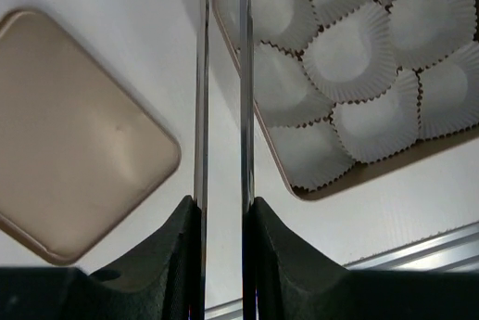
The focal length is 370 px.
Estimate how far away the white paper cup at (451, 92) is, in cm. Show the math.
Physical span ~ 5.8 cm
Edge pixels: (442, 62), (464, 129)
Apparent span = sqrt((464 - 442)**2 + (129 - 62)**2) = 71 px
Distance from the camera = focal length * physical span / apparent span = 370 * 5.8 / 71 = 30.2 cm
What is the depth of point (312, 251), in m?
0.090
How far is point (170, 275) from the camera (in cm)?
7.7
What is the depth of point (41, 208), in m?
0.352
